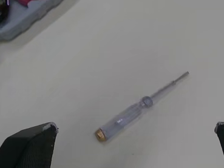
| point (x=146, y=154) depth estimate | 22.6 centimeters |
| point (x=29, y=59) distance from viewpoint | 25.7 centimeters |
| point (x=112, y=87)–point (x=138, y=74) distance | 3.4 centimeters |
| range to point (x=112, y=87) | 25.5 centimeters |
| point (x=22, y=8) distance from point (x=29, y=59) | 6.5 centimeters |
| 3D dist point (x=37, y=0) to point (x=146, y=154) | 20.4 centimeters |
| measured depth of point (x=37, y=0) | 27.3 centimeters |
